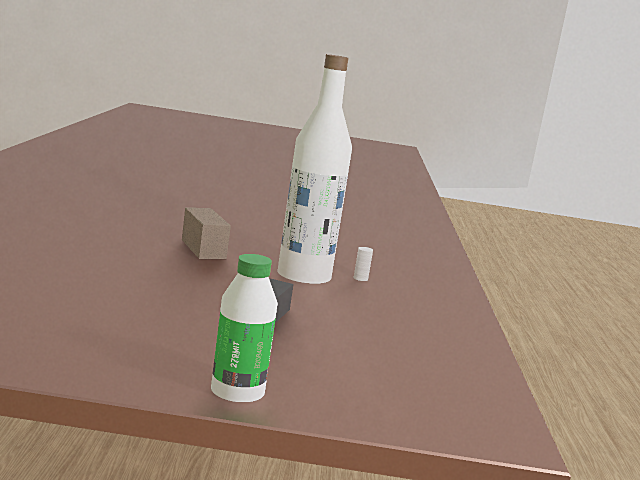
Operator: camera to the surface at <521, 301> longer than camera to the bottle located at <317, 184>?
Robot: yep
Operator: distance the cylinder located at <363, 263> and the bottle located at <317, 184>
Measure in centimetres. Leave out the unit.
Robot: 14.4
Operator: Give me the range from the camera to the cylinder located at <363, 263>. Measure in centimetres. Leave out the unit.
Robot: 114.9
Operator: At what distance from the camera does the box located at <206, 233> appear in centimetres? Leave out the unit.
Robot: 113.3
